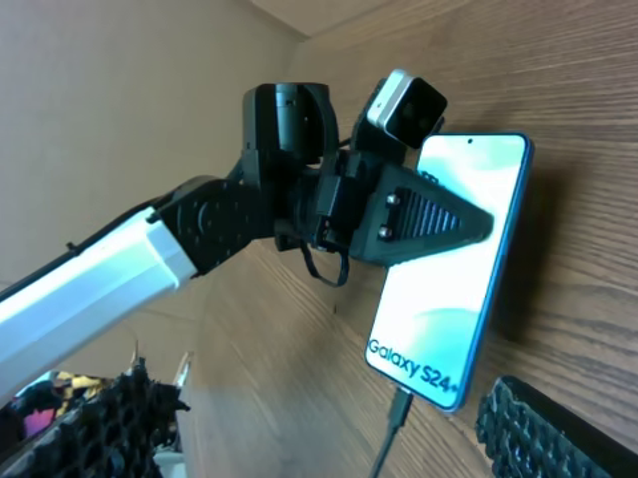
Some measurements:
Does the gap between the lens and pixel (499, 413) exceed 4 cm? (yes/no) yes
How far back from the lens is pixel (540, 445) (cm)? Maybe 7.5 cm.
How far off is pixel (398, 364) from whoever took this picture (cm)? About 26.0 cm from the camera.
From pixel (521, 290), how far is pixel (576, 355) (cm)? Somewhere around 5.3 cm.
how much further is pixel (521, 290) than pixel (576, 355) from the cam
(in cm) Around 4.1 cm deeper.
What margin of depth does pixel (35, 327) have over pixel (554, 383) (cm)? Pixel (35, 327) is farther by 4.5 cm.
